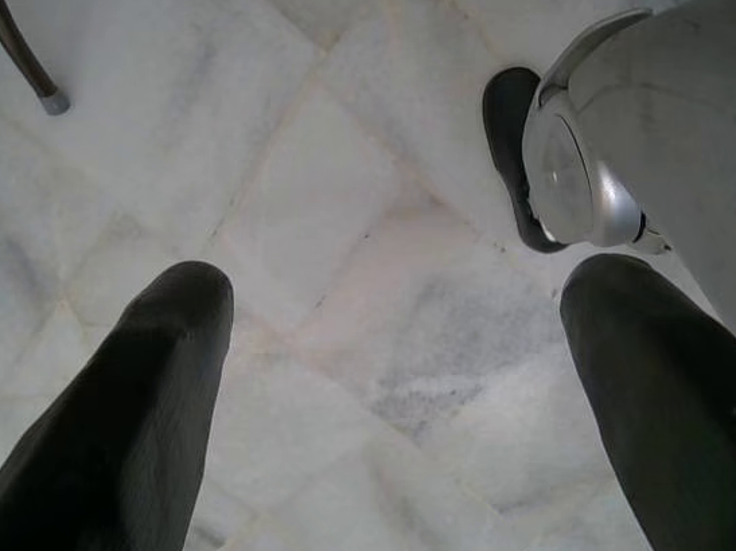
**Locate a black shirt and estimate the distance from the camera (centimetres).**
I can't answer that: there isn't a black shirt in the photo.

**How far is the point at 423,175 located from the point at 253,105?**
19.4 centimetres

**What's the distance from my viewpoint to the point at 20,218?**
61.7 centimetres

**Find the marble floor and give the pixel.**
331,214

